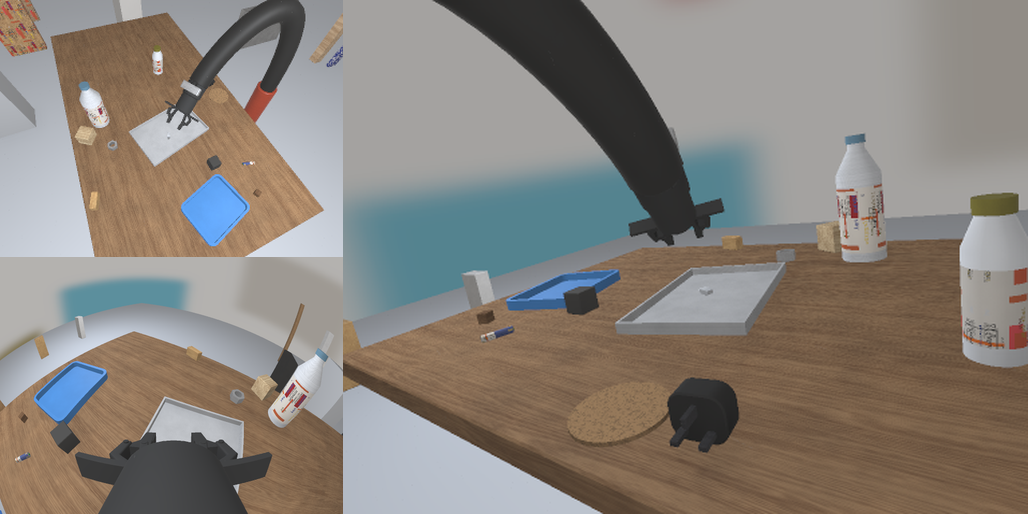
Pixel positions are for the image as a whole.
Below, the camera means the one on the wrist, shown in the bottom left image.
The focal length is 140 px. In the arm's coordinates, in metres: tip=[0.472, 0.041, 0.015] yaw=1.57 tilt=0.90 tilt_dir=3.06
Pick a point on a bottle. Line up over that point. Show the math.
Bottle: at (298, 390)
Spot straight below the gripper: (167, 462)
Error right in the picture ≈ 0.255 m
Error up in the picture ≈ 0.080 m
Picture right, in the arm's axes = (cos(yaw), sin(yaw)) = (cos(1.57), sin(1.57)) = (0.001, 1.000)
Picture up, in the arm's axes = (-sin(yaw), cos(yaw)) = (-1.000, 0.001)
Move = error right × picture right + error up × picture up = 0.255 × (0.001, 1.000) + 0.080 × (-1.000, 0.001) = (-0.080, 0.255) m
Target = tip + move = (0.472, 0.041) + (-0.080, 0.255) = (0.392, 0.296) m
Distance to move = √((-0.080)² + 0.255²) = 0.267 m
Lined up before the move (within 0.02 m)? 0.267 ≥ 0.02, so no
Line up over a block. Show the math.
Block: at (64, 437)
Spot straight below the gripper: (167, 462)
Error right in the picture ≈ -0.166 m
Error up in the picture ≈ 0.000 m
Picture right, in the arm's axes = (cos(yaw), sin(yaw)) = (cos(1.57), sin(1.57)) = (0.001, 1.000)
Picture up, in the arm's axes = (-sin(yaw), cos(yaw)) = (-1.000, 0.001)
Move = error right × picture right + error up × picture up = -0.166 × (0.001, 1.000) + 0.000 × (-1.000, 0.001) = (0.000, -0.166) m
Target = tip + move = (0.472, 0.041) + (0.000, -0.166) = (0.472, -0.125) m
Distance to move = √(0.000² + (-0.166)²) = 0.166 m
Lined up before the move (within 0.02 m)? 0.166 ≥ 0.02, so no
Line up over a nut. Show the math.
Nut: at (235, 398)
Spot straight below the gripper: (167, 462)
Error right in the picture ≈ 0.155 m
Error up in the picture ≈ 0.141 m
Picture right, in the arm's axes = (cos(yaw), sin(yaw)) = (cos(1.57), sin(1.57)) = (0.001, 1.000)
Picture up, in the arm's axes = (-sin(yaw), cos(yaw)) = (-1.000, 0.001)
Move = error right × picture right + error up × picture up = 0.155 × (0.001, 1.000) + 0.141 × (-1.000, 0.001) = (-0.141, 0.155) m
Target = tip + move = (0.472, 0.041) + (-0.141, 0.155) = (0.331, 0.196) m
Distance to move = √((-0.141)² + 0.155²) = 0.210 m
Lined up before the move (within 0.02 m)? 0.210 ≥ 0.02, so no
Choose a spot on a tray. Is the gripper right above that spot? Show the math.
Tray: at (70, 391)
Spot straight below the gripper: (167, 462)
Error right in the picture ≈ -0.245 m
Error up in the picture ≈ 0.128 m
Picture right, in the arm's axes = (cos(yaw), sin(yaw)) = (cos(1.57), sin(1.57)) = (0.001, 1.000)
Picture up, in the arm's axes = (-sin(yaw), cos(yaw)) = (-1.000, 0.001)
Move = error right × picture right + error up × picture up = -0.245 × (0.001, 1.000) + 0.128 × (-1.000, 0.001) = (-0.128, -0.245) m
Target = tip + move = (0.472, 0.041) + (-0.128, -0.245) = (0.344, -0.204) m
Distance to move = √((-0.128)² + (-0.245)²) = 0.276 m
Lined up (within 0.02 m)? 0.276 ≥ 0.02, so no
